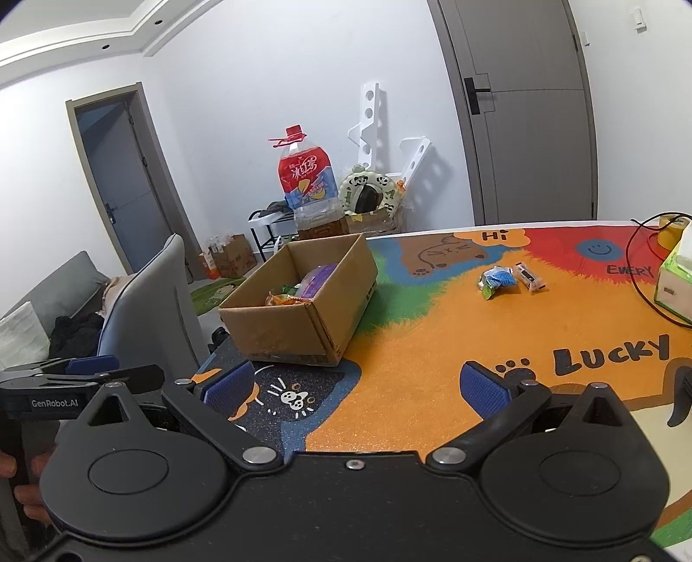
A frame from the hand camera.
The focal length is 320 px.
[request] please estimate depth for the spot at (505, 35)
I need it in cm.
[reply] That's 130.7 centimetres.
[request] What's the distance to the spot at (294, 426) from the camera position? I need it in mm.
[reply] The depth is 340 millimetres.
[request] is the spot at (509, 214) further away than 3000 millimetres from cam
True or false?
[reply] False.
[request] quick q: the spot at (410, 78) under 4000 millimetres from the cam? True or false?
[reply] True.
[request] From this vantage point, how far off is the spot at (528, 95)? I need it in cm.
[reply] Close to 146.8 centimetres.
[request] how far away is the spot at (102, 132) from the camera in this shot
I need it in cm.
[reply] 212.2 centimetres.
